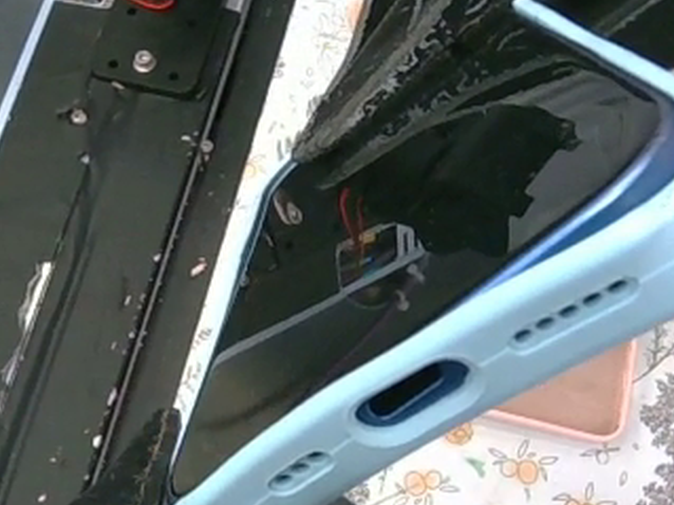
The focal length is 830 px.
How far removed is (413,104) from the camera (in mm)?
178

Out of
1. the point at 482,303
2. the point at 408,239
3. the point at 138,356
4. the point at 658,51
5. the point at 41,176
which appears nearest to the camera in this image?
the point at 482,303

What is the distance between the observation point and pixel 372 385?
3.28 inches

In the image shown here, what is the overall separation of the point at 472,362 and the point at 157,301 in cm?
40.9

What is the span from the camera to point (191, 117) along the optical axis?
520mm

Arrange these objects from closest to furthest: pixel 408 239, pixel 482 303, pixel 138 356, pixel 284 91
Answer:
pixel 482 303 < pixel 408 239 < pixel 138 356 < pixel 284 91

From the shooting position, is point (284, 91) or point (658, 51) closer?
point (658, 51)

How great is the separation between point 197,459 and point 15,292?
41.1 centimetres

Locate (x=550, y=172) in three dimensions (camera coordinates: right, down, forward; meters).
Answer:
(0.024, -0.009, 0.099)

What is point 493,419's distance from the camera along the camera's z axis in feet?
1.528

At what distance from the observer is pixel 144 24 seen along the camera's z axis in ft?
1.752

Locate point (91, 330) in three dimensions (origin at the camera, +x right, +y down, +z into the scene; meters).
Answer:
(-0.142, 0.045, 0.466)

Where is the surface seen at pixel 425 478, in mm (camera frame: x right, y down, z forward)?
(48, 123, 452)

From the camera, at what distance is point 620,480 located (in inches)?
18.09

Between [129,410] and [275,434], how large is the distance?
1.280 feet

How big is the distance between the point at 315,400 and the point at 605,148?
0.134 feet

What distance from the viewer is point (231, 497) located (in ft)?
0.290

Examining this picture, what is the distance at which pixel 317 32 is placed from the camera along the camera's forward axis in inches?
21.59

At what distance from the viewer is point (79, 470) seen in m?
0.437

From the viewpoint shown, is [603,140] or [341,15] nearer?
[603,140]

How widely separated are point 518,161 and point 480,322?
30 millimetres

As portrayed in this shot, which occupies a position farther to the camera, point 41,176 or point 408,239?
point 41,176

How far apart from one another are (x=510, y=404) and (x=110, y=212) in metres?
0.256
